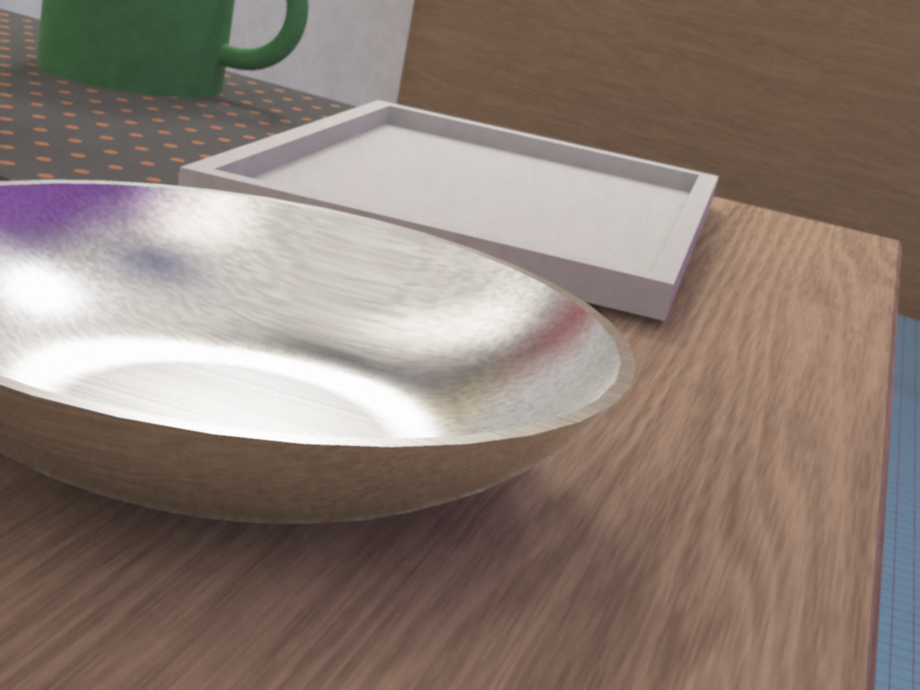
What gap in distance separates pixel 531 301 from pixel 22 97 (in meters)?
0.32

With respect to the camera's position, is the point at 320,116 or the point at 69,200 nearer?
the point at 69,200

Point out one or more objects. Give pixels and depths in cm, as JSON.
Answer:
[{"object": "bowl", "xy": [279, 355], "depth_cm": 32.8}]

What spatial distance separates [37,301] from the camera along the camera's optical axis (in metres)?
0.31

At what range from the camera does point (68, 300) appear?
316 millimetres

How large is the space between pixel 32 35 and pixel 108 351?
46.3 centimetres

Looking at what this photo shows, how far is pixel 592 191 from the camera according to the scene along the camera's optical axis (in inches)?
23.11

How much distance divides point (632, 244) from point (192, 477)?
0.31 meters

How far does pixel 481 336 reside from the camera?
1.061ft

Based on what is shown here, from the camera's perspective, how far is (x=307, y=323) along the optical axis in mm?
336

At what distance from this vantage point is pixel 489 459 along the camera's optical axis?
22.9 cm

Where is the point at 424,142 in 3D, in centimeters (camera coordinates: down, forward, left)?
(-8.8, 62.2, 1.5)

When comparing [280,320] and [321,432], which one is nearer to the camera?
[321,432]

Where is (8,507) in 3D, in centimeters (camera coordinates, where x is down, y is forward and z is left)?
(2.8, 24.4, 7.7)

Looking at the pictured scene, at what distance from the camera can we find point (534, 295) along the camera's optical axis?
321 mm

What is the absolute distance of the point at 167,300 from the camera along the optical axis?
33.1 cm

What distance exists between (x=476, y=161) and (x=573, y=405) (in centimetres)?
33.6

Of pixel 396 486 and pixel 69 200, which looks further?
pixel 69 200
